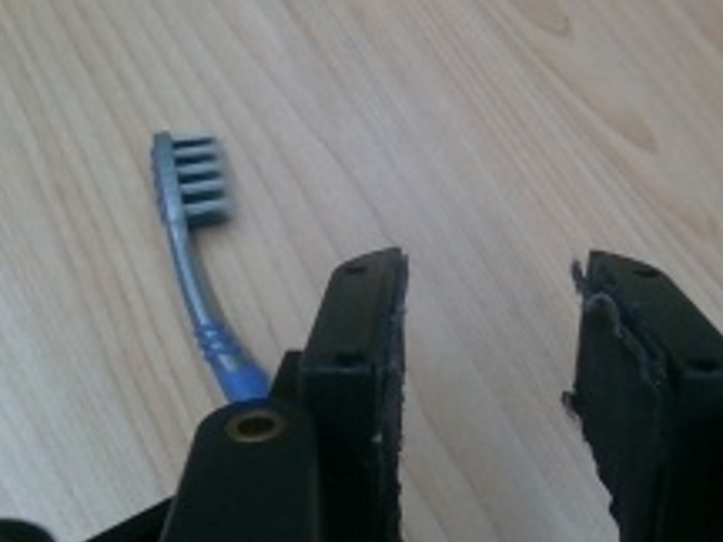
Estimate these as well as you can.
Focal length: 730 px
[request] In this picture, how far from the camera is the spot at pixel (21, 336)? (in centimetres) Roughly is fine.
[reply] 18 cm
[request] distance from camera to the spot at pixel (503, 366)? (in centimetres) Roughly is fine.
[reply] 20 cm
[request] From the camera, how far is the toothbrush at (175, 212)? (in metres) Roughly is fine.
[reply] 0.19 m
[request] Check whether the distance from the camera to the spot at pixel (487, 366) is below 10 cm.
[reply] no
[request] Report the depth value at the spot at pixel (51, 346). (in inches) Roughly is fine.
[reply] 7 in
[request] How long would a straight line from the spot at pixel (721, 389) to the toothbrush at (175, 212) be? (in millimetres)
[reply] 148 mm
